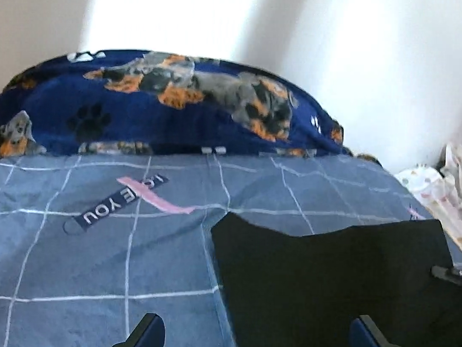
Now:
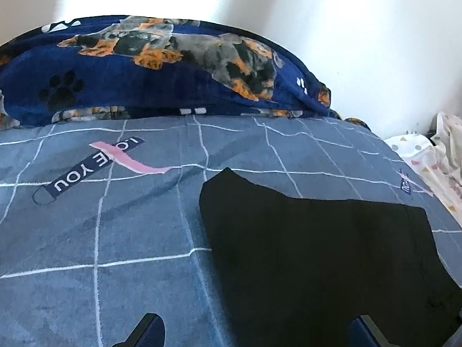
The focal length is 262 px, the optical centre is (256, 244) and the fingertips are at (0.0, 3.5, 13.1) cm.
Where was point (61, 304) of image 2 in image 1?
[93, 329]
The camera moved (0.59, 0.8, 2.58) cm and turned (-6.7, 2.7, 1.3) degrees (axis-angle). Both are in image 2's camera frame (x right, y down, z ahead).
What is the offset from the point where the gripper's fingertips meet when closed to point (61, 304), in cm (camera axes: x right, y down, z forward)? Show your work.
Same point in image 1: (93, 329)
Lens distortion: too large to triangulate
Depth by eye ≈ 15.9 cm
Right of the camera ≈ -15.3 cm
Down from the camera ≈ 4.7 cm
From the fingertips = (right, down, depth) − fingertips = (-15.3, 4.7, 15.9) − (0.0, 3.5, 13.1) = (-15.3, 1.2, 2.8) cm
Would closing now pinch that exact spot? no
